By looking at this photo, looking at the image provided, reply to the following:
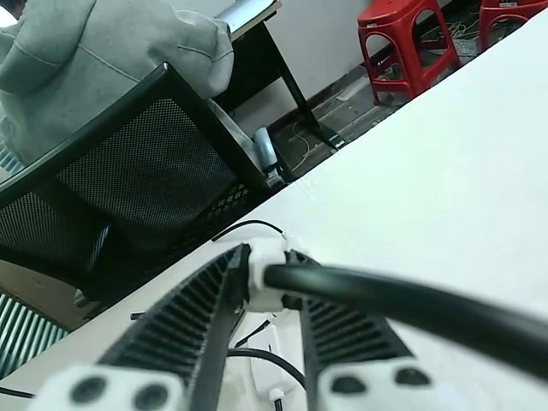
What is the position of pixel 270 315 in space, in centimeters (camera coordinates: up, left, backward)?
(-10.5, 1.0, -36.8)

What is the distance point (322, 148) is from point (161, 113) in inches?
55.82

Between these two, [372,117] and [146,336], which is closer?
[146,336]

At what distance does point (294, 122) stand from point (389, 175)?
79.46 inches

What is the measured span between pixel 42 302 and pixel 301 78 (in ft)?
5.940

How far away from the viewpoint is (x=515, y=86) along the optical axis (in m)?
0.442

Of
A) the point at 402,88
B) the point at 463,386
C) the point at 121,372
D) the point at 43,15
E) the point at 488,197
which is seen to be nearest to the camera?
the point at 121,372

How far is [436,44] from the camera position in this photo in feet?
6.638

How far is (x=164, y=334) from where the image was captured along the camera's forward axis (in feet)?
0.301

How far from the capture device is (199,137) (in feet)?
2.335

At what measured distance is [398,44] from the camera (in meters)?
1.708

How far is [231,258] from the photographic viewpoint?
4.92 inches

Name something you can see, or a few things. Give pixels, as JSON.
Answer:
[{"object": "white plug", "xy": [267, 290]}]

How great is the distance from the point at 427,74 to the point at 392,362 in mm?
1956

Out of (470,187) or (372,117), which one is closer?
(470,187)

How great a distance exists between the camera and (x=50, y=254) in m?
0.765

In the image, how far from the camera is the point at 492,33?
1.653 meters

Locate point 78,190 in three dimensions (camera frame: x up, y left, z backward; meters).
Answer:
(0.028, 0.366, -0.701)
